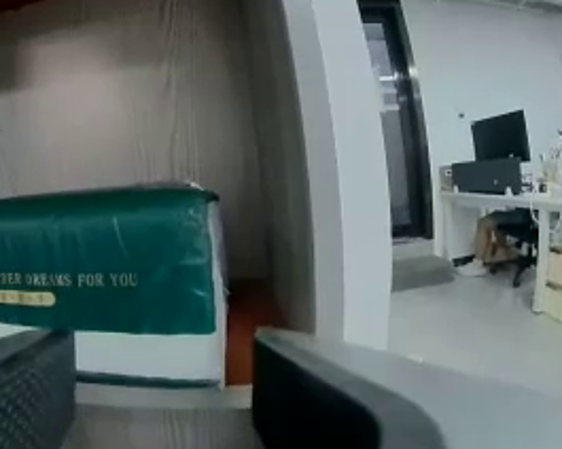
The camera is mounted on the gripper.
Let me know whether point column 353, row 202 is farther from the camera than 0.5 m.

No.

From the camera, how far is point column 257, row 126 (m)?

~0.226 m.

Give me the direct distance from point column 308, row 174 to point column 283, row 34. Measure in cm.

~5.7 cm.

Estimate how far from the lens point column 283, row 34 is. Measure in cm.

~11.7 cm.

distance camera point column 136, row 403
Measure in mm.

~119 mm.

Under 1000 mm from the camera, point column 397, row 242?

No.

